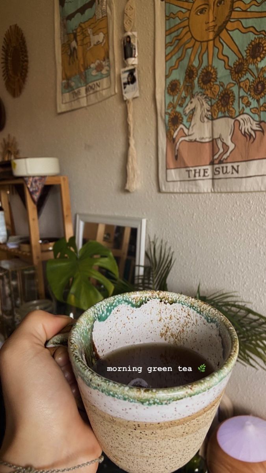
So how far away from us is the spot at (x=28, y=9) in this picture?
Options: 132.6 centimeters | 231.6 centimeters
132.6 centimeters

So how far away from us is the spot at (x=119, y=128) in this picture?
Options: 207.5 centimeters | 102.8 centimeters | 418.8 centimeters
102.8 centimeters

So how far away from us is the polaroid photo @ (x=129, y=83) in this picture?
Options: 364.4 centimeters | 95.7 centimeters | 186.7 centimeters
95.7 centimeters

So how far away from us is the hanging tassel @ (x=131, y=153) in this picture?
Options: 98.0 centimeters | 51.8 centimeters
98.0 centimeters

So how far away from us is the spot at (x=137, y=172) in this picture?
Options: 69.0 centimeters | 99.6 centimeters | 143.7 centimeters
99.6 centimeters

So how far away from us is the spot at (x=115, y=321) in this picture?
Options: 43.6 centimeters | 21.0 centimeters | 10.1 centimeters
43.6 centimeters

